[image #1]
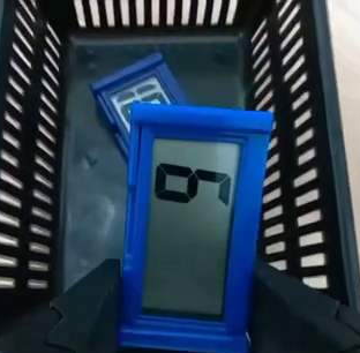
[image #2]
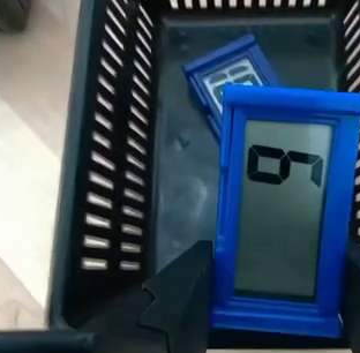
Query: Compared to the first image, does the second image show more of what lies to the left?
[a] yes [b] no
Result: a
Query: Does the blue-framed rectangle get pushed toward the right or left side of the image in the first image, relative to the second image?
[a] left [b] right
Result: a
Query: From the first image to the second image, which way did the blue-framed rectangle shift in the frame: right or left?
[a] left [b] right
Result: b
